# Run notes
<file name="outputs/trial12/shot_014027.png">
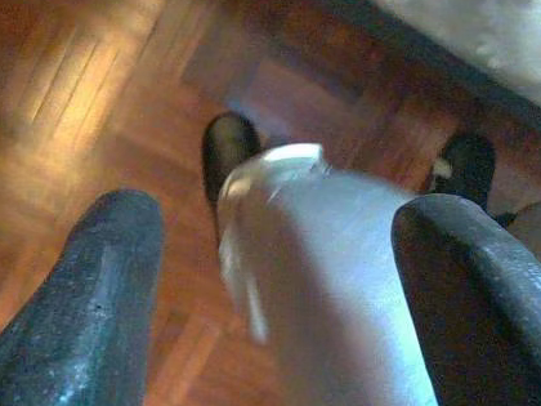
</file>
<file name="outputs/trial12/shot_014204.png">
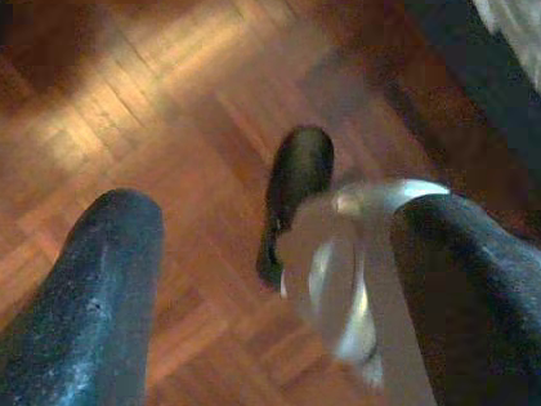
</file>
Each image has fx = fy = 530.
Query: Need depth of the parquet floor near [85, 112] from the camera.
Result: 61.0 cm
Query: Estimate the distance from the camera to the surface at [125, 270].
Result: 7.3 cm
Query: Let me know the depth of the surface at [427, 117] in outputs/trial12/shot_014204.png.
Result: 63.6 cm
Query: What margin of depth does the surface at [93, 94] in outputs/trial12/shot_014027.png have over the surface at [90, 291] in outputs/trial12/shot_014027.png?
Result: 53.5 cm
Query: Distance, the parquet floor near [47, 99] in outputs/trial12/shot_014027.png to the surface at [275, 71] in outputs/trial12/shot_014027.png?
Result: 27.2 cm
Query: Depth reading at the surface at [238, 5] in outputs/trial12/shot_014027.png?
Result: 59.6 cm
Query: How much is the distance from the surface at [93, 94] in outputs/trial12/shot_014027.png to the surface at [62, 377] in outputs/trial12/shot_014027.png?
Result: 59.5 cm
